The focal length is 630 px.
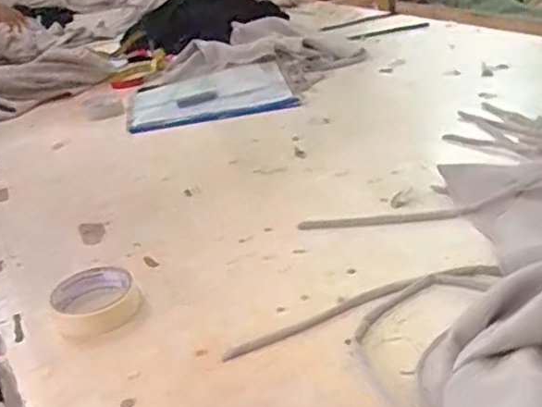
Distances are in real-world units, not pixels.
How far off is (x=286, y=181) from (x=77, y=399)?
43.1 centimetres

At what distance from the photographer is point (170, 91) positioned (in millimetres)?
1269

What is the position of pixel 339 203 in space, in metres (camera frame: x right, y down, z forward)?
(0.085, -0.001, 0.783)

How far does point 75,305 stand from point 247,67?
2.579 feet

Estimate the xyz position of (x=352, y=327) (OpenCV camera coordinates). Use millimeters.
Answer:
(71, 108, 558)

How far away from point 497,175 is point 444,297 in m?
0.207

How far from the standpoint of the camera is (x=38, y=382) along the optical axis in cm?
54.5

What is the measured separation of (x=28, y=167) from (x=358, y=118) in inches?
21.90

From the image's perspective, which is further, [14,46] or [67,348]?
[14,46]

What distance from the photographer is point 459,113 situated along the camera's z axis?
0.996 m

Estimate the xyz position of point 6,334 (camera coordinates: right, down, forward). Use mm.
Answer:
(-258, 128, 608)

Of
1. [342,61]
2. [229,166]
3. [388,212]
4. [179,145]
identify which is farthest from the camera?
[342,61]

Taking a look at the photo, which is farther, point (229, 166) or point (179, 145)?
point (179, 145)

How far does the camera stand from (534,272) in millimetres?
530

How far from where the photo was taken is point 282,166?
2.970ft

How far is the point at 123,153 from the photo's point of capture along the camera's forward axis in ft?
3.394

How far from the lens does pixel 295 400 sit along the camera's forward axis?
1.633 feet

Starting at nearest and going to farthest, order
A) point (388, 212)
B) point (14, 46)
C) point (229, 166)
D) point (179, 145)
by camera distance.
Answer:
point (388, 212)
point (229, 166)
point (179, 145)
point (14, 46)

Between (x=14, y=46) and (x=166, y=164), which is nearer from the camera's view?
(x=166, y=164)

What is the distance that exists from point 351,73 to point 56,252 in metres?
0.774

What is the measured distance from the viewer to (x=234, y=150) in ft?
3.227

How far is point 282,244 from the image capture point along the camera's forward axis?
0.712 metres

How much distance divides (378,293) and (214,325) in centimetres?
15.7
